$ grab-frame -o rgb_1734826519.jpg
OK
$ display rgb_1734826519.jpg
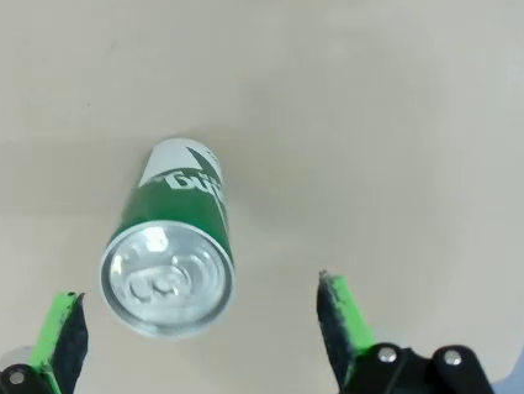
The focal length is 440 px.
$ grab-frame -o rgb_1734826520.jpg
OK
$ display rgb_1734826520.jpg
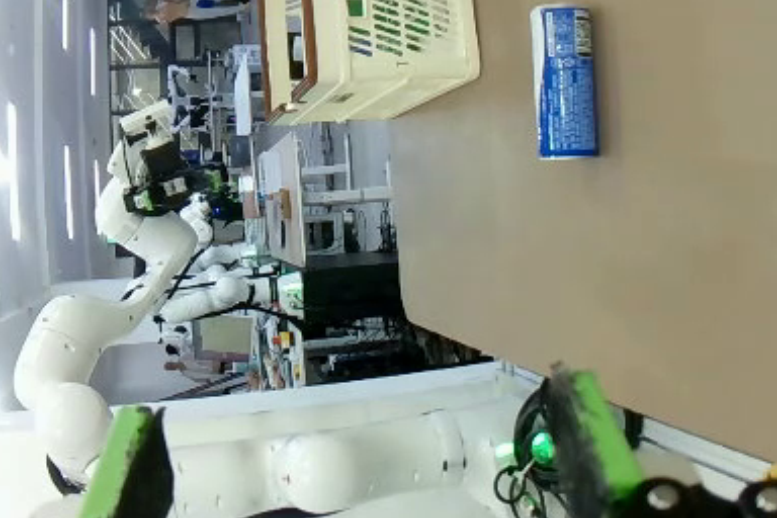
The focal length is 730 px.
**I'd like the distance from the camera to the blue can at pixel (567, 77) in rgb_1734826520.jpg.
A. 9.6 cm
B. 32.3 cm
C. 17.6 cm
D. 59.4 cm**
D.

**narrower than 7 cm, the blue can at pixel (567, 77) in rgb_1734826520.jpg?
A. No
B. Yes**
B.

